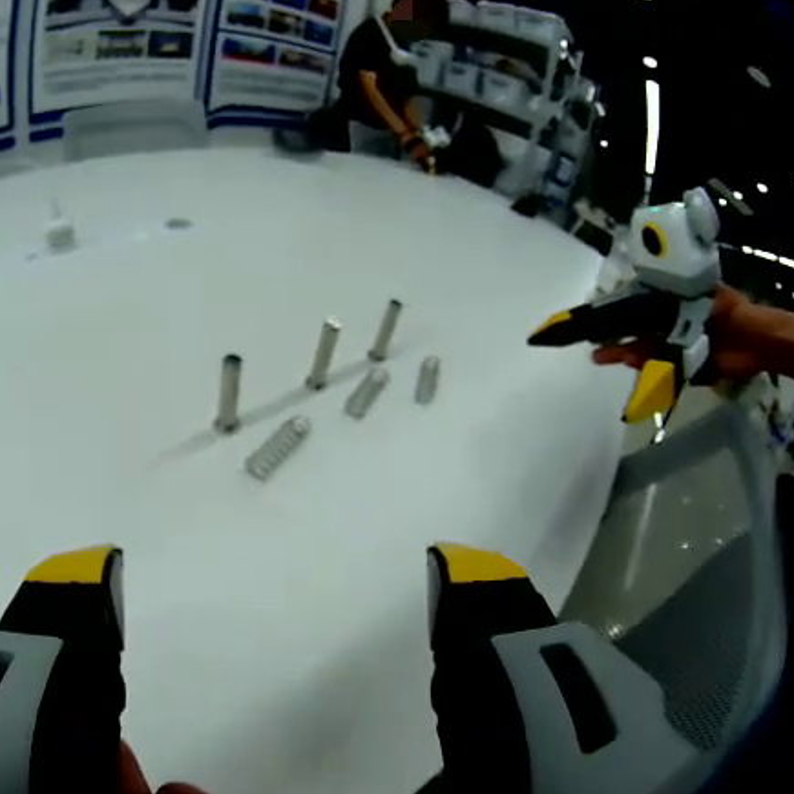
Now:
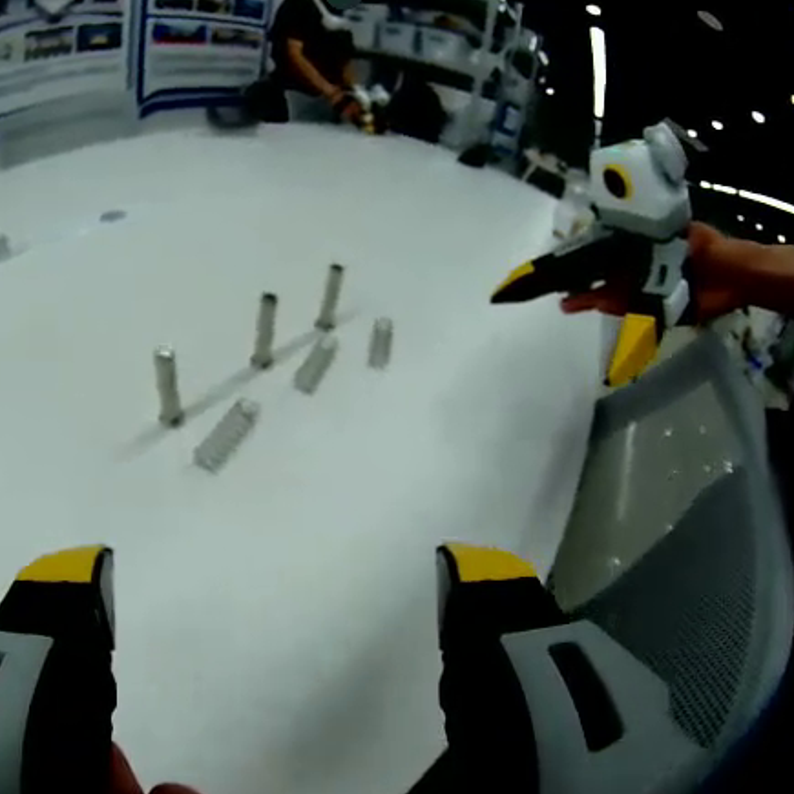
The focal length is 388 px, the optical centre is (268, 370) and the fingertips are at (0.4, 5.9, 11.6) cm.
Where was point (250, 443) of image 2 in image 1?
[298, 458]
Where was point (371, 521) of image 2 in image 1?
[403, 544]
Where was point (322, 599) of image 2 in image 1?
[349, 614]
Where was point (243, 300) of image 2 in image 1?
[303, 322]
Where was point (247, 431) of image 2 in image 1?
[296, 447]
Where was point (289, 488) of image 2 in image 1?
[331, 505]
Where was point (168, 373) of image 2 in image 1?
[233, 378]
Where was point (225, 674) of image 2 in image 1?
[246, 680]
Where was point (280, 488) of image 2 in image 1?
[323, 504]
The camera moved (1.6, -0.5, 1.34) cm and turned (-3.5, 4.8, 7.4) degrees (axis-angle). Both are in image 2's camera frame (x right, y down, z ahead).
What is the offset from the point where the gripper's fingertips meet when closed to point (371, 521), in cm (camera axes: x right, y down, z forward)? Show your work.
In image 1: (403, 544)
Lens distortion: too large to triangulate
Depth by eye: about 20.2 cm
Right of the camera: about 5.8 cm
Down from the camera: about 8.5 cm
From the fingertips = (right, down, depth) - fingertips = (5.8, 8.5, 20.2) - (0.4, 5.9, 11.6) = (5.4, 2.6, 8.6) cm
Would closing now pinch that exact spot? no
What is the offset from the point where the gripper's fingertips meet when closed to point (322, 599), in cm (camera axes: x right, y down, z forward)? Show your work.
In image 1: (349, 614)
Lens distortion: too large to triangulate
Depth by eye: about 16.8 cm
Right of the camera: about 2.7 cm
Down from the camera: about 11.4 cm
From the fingertips = (right, down, depth) - fingertips = (2.7, 11.4, 16.8) - (0.4, 5.9, 11.6) = (2.3, 5.5, 5.2) cm
Would closing now pinch that exact spot? no
